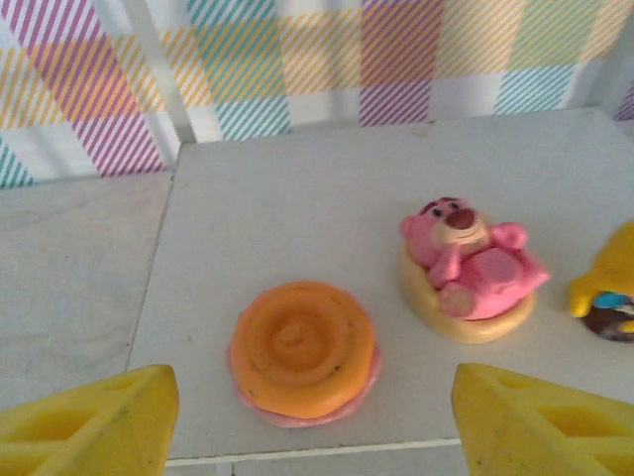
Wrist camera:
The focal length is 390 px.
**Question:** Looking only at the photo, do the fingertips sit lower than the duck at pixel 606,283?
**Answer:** yes

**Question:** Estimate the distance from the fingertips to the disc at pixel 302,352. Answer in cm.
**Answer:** 5.8 cm

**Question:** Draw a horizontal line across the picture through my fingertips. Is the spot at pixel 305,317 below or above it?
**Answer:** above

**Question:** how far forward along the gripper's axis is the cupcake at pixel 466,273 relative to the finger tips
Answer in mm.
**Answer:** 61 mm

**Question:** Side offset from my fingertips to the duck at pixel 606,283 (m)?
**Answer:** right 0.111 m

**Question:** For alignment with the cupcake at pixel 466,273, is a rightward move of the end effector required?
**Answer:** yes

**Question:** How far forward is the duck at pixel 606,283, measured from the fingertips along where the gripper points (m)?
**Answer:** 0.056 m

